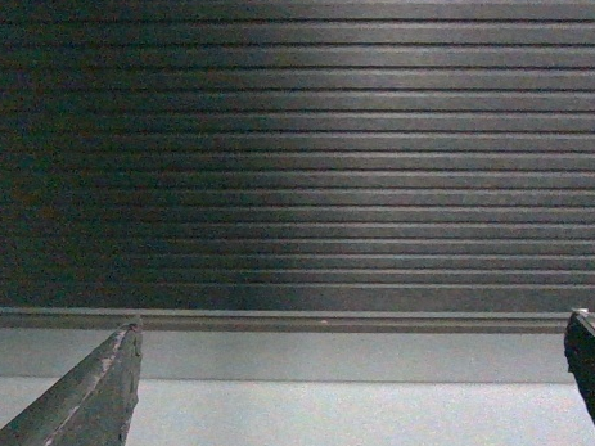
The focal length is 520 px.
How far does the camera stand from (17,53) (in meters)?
0.508

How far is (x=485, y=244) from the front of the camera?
60.6cm

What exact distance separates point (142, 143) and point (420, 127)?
0.966 ft

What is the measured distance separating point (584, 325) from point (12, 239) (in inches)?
26.01

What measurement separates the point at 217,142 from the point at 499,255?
353 millimetres

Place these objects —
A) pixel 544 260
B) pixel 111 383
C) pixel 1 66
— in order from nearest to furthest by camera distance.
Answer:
pixel 111 383
pixel 1 66
pixel 544 260

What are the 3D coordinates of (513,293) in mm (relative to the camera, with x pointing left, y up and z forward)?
(-268, -88, 640)

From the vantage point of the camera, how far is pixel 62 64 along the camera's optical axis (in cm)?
51.2

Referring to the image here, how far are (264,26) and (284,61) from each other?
0.123 feet

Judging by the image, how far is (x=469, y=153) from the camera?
1.808 ft

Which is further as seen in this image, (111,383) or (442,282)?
(442,282)

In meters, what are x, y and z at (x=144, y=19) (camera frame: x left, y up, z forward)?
(0.145, 0.193, 0.488)

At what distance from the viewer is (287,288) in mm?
647

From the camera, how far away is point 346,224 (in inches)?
23.60

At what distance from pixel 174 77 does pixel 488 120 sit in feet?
1.057

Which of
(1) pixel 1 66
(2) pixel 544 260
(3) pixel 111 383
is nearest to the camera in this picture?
(3) pixel 111 383

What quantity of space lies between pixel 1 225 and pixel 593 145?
0.670m

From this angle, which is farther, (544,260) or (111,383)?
(544,260)

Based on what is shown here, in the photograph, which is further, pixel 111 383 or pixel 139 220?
pixel 139 220

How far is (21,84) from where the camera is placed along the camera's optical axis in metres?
0.523

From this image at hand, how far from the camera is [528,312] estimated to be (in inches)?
25.71

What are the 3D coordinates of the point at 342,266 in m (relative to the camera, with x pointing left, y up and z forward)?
(-0.055, -0.053, 0.629)

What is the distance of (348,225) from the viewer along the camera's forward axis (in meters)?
0.600
